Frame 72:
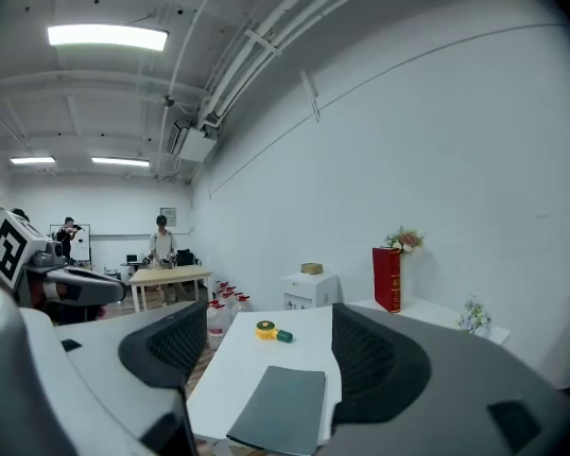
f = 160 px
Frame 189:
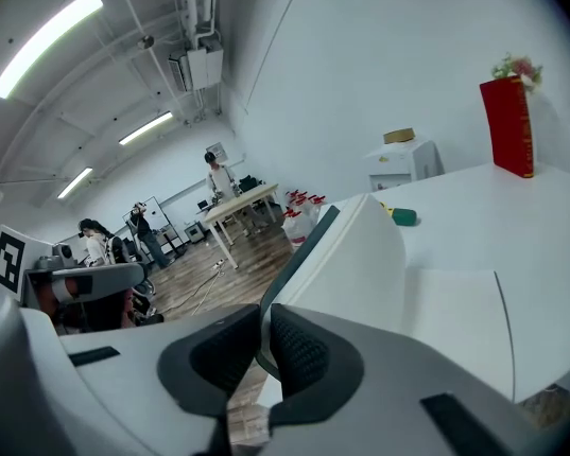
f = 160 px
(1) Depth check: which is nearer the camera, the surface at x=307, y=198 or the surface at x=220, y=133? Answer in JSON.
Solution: {"result": "surface at x=307, y=198"}
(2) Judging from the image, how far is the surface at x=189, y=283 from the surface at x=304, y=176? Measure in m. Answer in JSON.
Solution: {"result_m": 2.35}
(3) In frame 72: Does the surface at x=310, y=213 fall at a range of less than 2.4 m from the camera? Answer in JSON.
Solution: {"result": true}
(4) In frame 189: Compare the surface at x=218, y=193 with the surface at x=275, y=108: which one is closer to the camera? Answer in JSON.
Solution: {"result": "surface at x=275, y=108"}
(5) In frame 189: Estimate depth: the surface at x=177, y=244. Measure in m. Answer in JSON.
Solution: {"result_m": 4.07}
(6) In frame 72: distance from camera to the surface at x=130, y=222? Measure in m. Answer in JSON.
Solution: {"result_m": 3.23}
